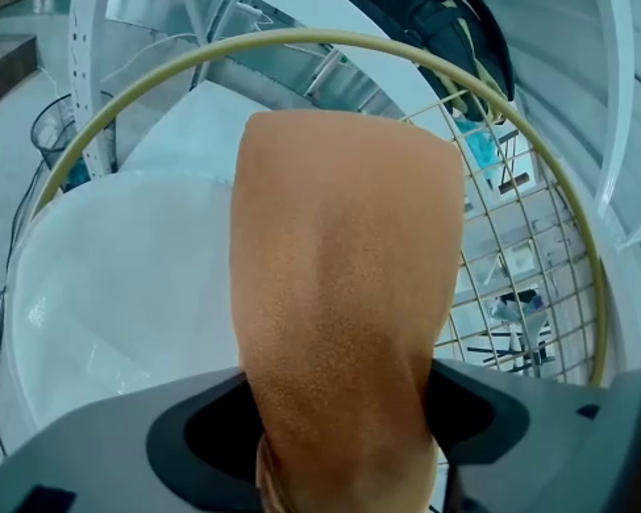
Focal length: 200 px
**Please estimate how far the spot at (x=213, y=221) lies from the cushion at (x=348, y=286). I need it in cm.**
12.5cm.

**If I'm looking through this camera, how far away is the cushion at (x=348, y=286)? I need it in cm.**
8.4cm.

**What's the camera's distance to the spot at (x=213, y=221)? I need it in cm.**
15.1cm.

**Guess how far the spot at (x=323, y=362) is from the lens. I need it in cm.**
7.6cm.

